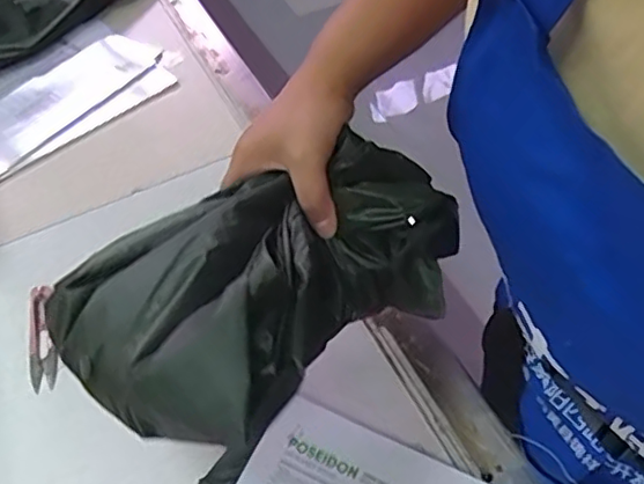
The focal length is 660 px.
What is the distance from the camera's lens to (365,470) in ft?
1.546

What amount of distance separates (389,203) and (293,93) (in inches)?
3.94

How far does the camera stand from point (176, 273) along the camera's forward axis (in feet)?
1.249

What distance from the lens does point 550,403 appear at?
1.225ft

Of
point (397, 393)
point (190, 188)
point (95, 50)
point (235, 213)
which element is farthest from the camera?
point (95, 50)

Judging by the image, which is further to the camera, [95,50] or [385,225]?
[95,50]

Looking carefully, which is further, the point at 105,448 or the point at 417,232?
the point at 105,448

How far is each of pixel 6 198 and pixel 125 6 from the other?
1.265ft

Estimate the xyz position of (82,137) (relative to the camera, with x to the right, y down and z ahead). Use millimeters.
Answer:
(-271, -119, 758)

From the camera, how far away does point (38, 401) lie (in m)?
0.548

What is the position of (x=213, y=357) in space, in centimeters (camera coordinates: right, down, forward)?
(-5.2, 5.5, 32.0)

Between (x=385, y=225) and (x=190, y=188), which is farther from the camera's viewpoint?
(x=190, y=188)

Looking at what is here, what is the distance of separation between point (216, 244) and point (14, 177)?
0.439 meters

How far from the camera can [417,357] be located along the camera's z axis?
0.536 meters

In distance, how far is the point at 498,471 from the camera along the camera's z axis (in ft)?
1.535

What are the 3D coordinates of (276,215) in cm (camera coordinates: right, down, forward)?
(-2.9, -1.7, 42.4)

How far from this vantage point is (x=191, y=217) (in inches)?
16.70

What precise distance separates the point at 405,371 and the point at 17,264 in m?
0.387

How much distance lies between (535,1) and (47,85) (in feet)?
2.535

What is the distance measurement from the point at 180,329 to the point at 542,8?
0.765 ft

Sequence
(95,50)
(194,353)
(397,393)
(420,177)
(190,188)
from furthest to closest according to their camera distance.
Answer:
(95,50), (190,188), (397,393), (420,177), (194,353)

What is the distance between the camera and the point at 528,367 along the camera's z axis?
386 mm

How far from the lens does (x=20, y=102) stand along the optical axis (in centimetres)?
82.4
